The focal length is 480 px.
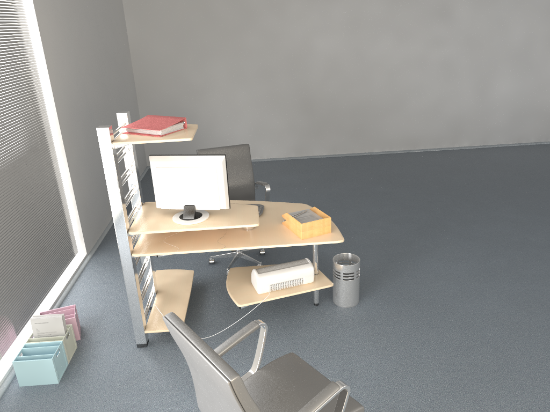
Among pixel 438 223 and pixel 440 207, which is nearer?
pixel 438 223

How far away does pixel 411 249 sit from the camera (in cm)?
455

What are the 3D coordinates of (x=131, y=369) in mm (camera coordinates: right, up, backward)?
(-948, -1080, -3144)

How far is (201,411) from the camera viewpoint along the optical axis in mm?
2094

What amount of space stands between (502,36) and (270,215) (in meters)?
5.62

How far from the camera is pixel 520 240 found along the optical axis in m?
4.61

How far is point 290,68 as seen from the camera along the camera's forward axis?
7.14 metres

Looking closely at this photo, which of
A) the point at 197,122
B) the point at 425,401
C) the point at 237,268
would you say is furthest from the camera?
the point at 197,122

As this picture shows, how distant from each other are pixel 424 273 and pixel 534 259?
3.42 ft

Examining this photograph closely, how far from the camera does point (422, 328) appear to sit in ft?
11.2

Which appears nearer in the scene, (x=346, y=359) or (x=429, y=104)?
(x=346, y=359)

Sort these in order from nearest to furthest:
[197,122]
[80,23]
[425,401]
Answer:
[425,401]
[80,23]
[197,122]

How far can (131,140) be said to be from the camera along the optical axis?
2833 millimetres

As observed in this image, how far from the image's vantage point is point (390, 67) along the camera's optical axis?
723 cm

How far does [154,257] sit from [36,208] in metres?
1.21

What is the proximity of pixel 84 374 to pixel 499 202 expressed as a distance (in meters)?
4.69

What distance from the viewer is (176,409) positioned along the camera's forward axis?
2.80 metres

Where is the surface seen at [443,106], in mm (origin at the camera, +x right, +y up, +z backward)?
(2659, 1568, -7498)

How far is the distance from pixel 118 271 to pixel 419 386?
2822 mm

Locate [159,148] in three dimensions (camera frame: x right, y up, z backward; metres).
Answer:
(-1.82, 0.90, -7.47)

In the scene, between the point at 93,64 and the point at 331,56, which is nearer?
the point at 93,64

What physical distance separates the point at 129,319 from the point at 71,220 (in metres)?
1.38

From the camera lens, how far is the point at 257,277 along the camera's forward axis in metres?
3.35
